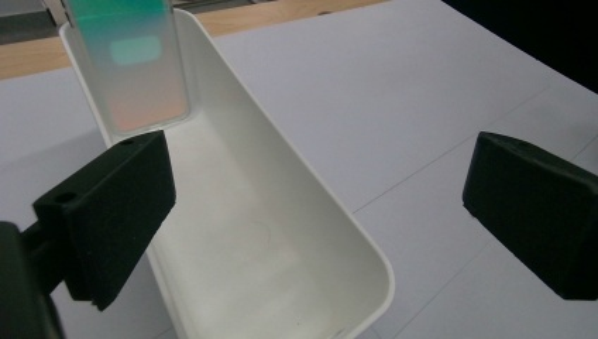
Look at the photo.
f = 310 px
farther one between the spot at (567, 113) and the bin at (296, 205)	spot at (567, 113)
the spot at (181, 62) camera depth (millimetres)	290
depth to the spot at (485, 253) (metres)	0.277
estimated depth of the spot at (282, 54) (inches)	16.1
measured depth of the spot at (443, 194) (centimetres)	31.1
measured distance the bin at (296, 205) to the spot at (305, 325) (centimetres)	8.4
